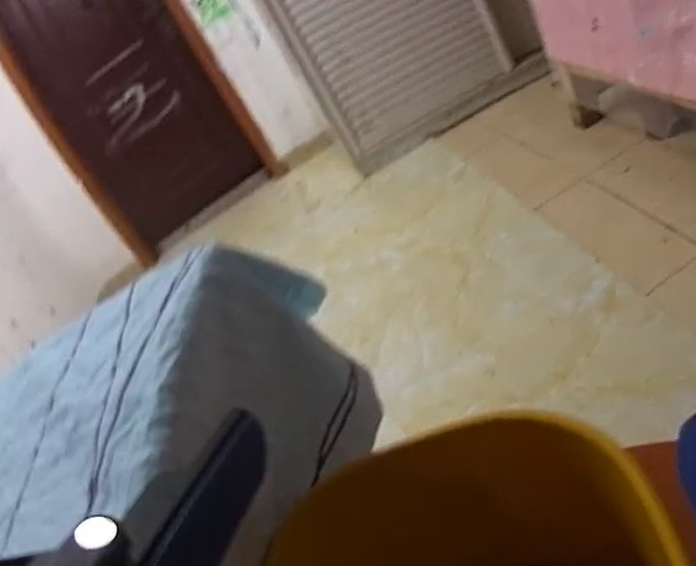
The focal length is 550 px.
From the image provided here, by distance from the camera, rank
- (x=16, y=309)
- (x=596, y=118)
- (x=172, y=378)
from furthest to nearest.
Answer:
(x=16, y=309) → (x=596, y=118) → (x=172, y=378)

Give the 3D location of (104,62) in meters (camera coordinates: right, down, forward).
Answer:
(-1.240, -1.038, 2.366)

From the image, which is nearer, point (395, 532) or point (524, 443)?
point (524, 443)

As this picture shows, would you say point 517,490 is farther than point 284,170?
No

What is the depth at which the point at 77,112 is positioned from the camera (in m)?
2.421

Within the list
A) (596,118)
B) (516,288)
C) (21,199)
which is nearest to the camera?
(516,288)

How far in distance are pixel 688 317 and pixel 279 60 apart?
7.039 ft

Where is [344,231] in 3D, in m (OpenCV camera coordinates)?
(-0.013, -0.179, 1.943)

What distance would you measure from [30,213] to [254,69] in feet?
4.405

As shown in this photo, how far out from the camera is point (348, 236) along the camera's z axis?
6.282 feet

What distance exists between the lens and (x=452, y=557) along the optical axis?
1.146ft

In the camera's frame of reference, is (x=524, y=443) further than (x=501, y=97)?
No

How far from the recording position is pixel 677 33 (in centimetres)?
98.6

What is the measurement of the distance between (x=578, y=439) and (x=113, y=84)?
273.6 cm

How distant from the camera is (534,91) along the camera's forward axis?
2.044 meters

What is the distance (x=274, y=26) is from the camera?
1.868 meters

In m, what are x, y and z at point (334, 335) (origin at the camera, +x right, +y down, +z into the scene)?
(-0.038, 0.145, 1.535)

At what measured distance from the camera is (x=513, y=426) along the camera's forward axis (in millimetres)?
268

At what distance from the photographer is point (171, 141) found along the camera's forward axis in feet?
8.556

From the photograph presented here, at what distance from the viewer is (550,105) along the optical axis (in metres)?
1.896

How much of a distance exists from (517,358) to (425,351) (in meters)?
0.242

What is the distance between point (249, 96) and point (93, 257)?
1160 millimetres

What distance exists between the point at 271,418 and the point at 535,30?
7.411ft
